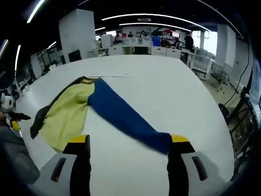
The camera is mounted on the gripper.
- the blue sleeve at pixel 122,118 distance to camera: 9.3 in
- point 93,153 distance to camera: 6.5 in
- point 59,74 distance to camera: 27.9 in
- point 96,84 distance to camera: 15.6 in
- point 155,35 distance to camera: 166.0 in
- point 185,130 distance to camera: 7.6 in
